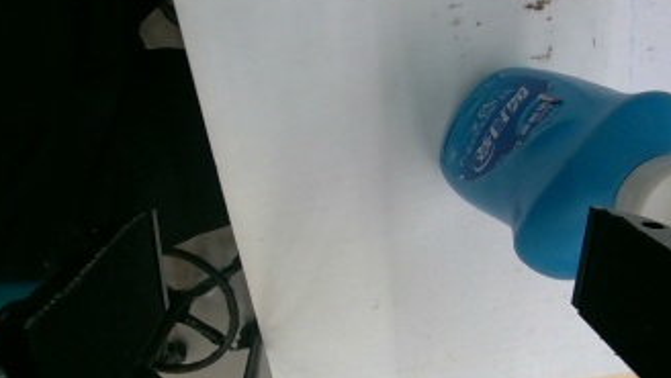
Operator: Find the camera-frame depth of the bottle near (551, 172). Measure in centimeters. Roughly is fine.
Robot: 18 cm
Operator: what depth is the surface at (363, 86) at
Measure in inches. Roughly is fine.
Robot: 12 in
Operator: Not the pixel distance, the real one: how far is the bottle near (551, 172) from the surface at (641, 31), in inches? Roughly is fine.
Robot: 8 in
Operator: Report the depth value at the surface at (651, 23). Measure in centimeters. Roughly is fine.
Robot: 30 cm
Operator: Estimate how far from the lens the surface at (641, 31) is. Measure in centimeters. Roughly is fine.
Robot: 31 cm
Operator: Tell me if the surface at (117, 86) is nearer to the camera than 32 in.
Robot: yes
